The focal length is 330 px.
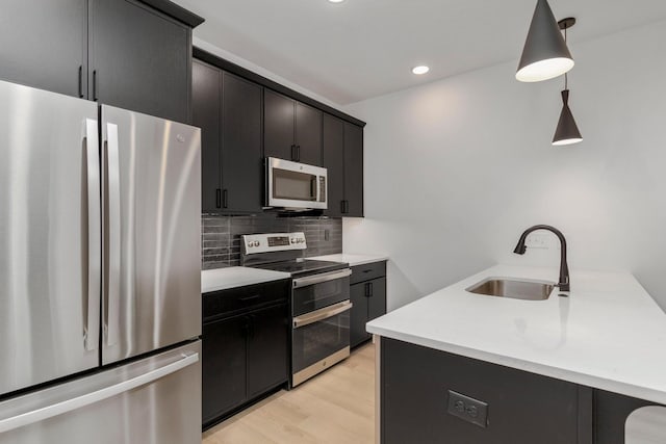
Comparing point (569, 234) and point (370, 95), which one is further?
point (370, 95)

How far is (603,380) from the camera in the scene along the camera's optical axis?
77cm

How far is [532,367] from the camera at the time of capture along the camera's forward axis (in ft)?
2.81

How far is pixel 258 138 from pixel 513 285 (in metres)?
2.07

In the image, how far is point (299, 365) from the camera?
8.03 feet

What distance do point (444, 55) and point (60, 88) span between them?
2503 mm

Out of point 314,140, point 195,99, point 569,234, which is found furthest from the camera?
point 314,140

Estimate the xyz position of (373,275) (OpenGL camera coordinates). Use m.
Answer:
(0.40, -0.53, -3.31)

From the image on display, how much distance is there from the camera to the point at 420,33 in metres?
2.31

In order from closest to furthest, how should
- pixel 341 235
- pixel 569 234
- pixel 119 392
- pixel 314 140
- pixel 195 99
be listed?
pixel 119 392 → pixel 195 99 → pixel 569 234 → pixel 314 140 → pixel 341 235

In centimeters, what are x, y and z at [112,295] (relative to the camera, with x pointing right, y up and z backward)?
(-87, -29, -131)

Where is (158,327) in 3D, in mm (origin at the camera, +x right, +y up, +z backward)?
(-783, -472, -1482)

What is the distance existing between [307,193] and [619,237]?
2352mm

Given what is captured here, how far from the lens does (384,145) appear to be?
11.5 ft

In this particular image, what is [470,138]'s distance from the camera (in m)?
2.96

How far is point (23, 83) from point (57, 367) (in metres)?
1.04

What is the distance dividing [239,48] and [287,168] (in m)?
0.97

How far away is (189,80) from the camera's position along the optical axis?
1.73 m

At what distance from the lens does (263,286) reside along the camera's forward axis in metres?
2.21

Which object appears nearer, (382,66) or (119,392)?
(119,392)

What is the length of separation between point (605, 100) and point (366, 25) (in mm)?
1794

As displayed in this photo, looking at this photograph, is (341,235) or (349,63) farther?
(341,235)

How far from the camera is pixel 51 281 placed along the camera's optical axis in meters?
1.17
